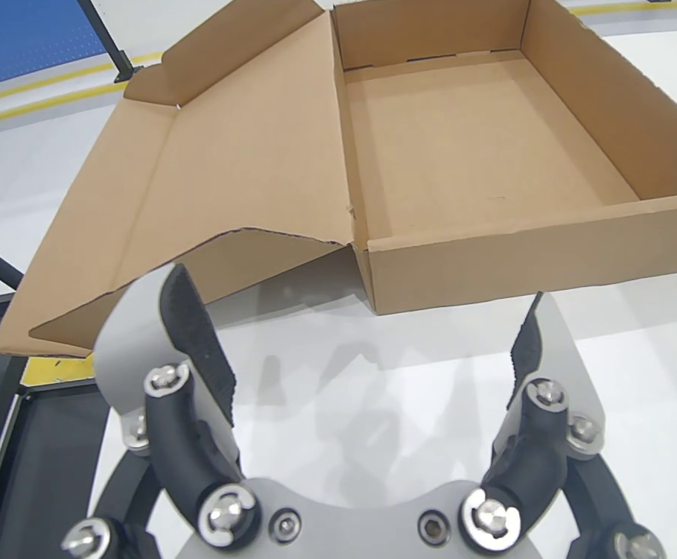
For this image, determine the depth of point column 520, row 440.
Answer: 7.4 cm
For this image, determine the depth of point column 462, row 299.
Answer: 22.0 cm
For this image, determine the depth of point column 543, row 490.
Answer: 6.5 cm
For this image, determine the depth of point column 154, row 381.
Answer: 8.2 cm
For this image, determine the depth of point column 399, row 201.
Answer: 28.5 cm
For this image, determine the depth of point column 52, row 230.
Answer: 29.9 cm
